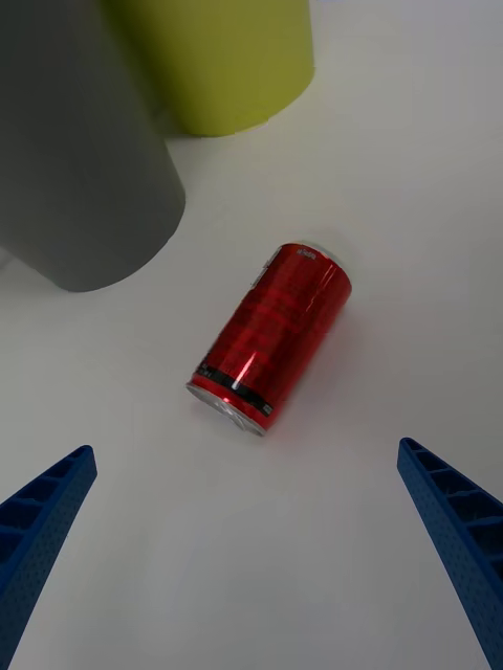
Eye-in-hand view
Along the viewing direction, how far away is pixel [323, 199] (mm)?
316 millimetres.

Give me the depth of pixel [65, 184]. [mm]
270 millimetres.

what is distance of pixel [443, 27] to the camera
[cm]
37.3 centimetres.

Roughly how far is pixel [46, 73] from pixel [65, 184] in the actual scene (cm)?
6.3 centimetres.

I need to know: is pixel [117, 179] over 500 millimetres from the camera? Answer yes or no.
No.

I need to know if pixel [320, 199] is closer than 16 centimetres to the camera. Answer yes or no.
No.

